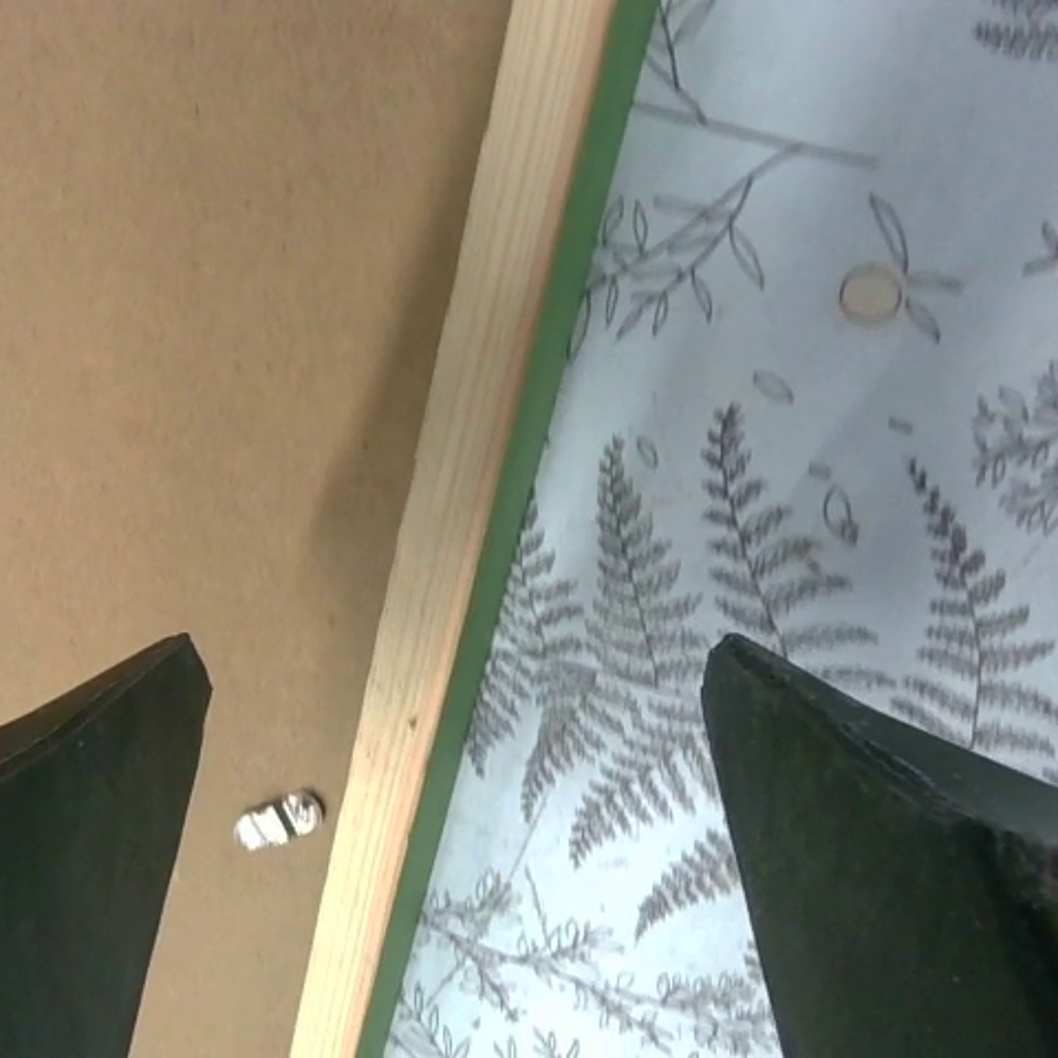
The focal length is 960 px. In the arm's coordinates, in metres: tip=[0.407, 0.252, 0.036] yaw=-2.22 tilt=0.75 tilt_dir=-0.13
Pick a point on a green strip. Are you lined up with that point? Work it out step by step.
Green strip: at (624, 45)
Going straight down, the gripper lands at: (510, 612)
Offset right in the image ≈ 0.017 m
Offset up in the image ≈ 0.091 m
Image right, in the arm's axes = (cos(yaw), sin(yaw)) = (cos(-2.22), sin(-2.22)) = (-0.605, -0.797)
Image up, in the arm's axes = (-sin(yaw), cos(yaw)) = (0.797, -0.605)
Move = offset right × image right + offset up × image up = 0.017 × (-0.605, -0.797) + 0.091 × (0.797, -0.605) = (0.062, -0.069) m
Target = tip + move = (0.407, 0.252) + (0.062, -0.069) = (0.469, 0.183) m
Distance to move = √(0.062² + (-0.069)²) = 0.093 m
Lined up (within 0.02 m)? 0.093 ≥ 0.02, so no
